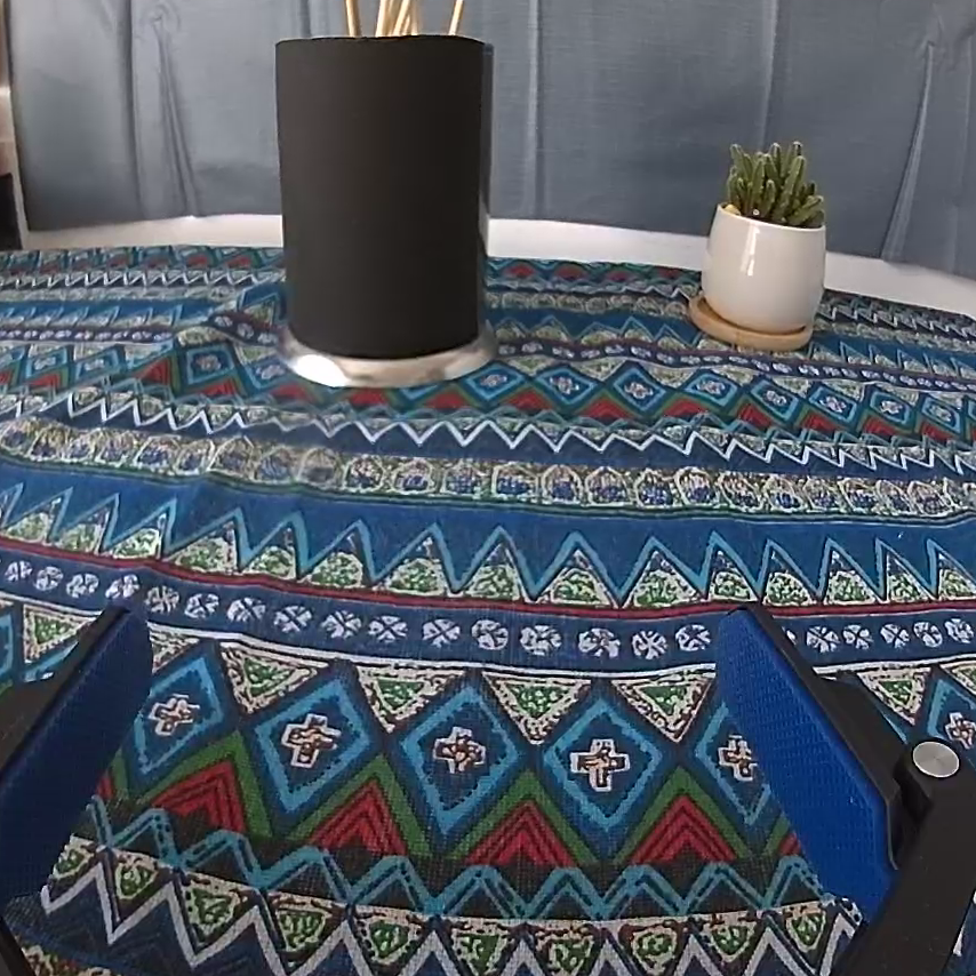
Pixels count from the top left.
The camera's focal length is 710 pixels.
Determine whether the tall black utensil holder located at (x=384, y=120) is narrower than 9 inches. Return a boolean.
True
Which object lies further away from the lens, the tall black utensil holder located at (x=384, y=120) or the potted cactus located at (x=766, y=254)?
Of the tall black utensil holder located at (x=384, y=120) and the potted cactus located at (x=766, y=254), the more distant from the viewpoint is the potted cactus.
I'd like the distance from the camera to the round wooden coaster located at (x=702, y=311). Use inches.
The round wooden coaster located at (x=702, y=311) sits 16.3 inches from the camera.
